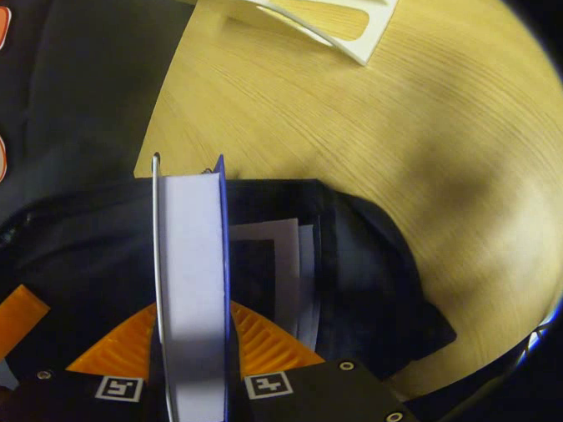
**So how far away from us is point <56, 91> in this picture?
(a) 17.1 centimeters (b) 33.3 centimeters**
(b) 33.3 centimeters

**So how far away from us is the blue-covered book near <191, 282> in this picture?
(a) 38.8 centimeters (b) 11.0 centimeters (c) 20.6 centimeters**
(b) 11.0 centimeters

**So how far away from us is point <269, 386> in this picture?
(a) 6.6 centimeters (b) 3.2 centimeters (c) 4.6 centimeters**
(a) 6.6 centimeters

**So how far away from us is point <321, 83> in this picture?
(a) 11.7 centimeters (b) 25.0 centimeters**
(b) 25.0 centimeters

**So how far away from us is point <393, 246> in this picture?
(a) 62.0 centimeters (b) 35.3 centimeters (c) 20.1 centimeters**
(c) 20.1 centimeters

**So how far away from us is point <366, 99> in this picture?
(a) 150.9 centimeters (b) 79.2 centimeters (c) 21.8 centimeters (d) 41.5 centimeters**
(c) 21.8 centimeters

